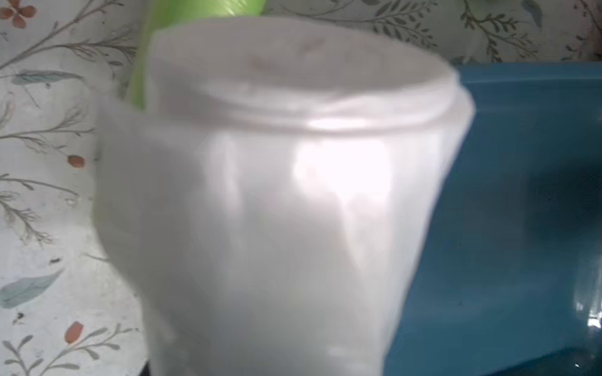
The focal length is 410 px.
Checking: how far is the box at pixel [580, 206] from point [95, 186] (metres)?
About 0.341 metres apart.
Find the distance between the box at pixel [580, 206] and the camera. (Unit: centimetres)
Looks like 34.0 centimetres.
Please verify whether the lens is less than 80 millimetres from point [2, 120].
no
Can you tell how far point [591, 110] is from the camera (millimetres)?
I'd estimate 318 millimetres.
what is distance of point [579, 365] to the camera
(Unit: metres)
I'd say 0.376 metres.
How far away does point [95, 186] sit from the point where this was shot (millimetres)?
I'd say 192 millimetres.
